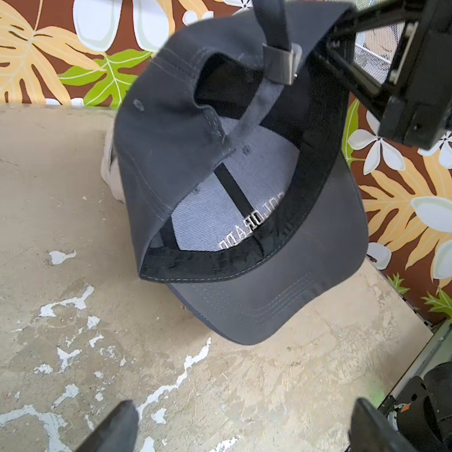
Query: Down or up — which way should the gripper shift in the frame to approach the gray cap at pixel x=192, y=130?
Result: Up
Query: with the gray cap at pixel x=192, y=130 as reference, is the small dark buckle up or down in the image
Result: Up
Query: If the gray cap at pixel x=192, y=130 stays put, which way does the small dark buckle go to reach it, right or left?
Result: Left
